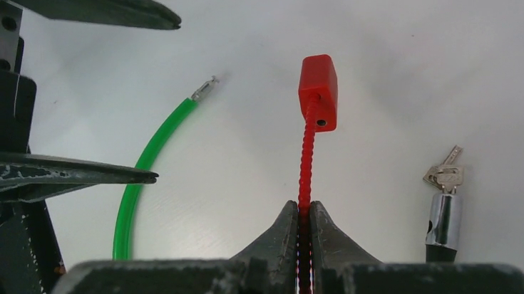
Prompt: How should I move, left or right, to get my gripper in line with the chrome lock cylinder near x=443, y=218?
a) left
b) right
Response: b) right

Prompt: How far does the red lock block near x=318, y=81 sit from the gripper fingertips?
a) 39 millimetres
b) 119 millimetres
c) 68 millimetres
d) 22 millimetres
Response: c) 68 millimetres

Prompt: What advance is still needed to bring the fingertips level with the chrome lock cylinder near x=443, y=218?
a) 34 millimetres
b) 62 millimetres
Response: a) 34 millimetres

